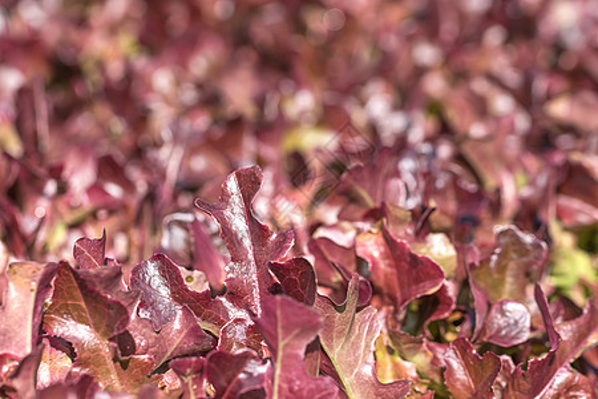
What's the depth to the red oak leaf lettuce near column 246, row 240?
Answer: 57.3 cm.
